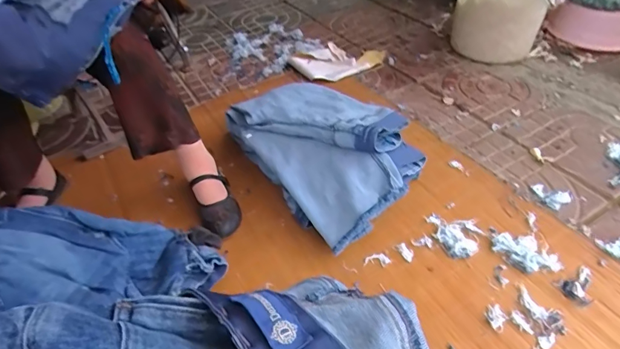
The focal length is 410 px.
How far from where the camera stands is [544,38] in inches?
66.94

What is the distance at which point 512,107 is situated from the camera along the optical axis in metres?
1.271

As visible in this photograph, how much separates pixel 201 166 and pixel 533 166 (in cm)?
83.7

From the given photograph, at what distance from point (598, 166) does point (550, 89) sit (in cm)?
42.0

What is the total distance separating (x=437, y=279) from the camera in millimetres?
800

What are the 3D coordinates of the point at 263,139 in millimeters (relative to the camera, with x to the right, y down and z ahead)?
(-116, -88, 1018)

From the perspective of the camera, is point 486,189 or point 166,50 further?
point 166,50

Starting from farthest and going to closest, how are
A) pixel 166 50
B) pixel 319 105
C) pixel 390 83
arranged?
pixel 166 50 > pixel 390 83 > pixel 319 105

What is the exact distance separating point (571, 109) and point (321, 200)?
0.886 meters

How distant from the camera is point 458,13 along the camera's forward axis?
5.029ft

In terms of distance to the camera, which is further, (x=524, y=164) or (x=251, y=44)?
(x=251, y=44)

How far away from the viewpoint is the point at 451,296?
2.521 ft

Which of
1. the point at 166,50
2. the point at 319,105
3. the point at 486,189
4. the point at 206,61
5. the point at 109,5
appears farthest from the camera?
the point at 166,50

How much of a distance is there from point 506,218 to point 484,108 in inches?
19.51

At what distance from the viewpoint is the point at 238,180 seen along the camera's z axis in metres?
1.099

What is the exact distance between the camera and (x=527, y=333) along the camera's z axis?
69.6cm

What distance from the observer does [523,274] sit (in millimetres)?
789

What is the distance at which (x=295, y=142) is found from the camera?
0.957m

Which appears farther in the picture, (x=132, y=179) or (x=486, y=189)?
(x=132, y=179)

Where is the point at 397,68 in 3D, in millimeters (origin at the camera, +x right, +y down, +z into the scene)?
(329, -400, 1548)

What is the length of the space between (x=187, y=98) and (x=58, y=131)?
0.498m

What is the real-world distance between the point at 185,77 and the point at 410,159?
3.935 ft

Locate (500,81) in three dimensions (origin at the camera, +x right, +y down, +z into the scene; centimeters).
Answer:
(65.5, -32.1, 141.1)
